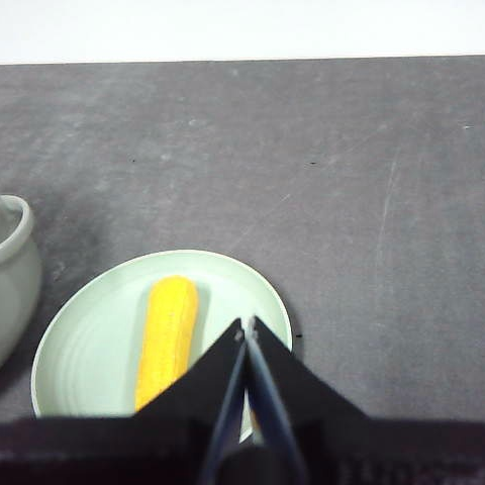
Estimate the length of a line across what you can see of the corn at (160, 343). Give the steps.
Physical size ≈ 3.7 cm
Edge pixels: (142, 340), (190, 348)
Size in the image = √((190 - 142)² + (348 - 340)²) = 49 px
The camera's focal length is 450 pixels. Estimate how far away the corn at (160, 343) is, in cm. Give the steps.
Distance from the camera = focal length × physical size / size in the image = 450 × 3.7 / 49 = 34.0 cm
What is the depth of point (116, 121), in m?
0.650
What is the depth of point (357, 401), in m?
0.338
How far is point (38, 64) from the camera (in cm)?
80.9
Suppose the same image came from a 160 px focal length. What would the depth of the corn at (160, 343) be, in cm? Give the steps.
Distance from the camera = focal length × physical size / size in the image = 160 × 3.7 / 49 = 12.1 cm
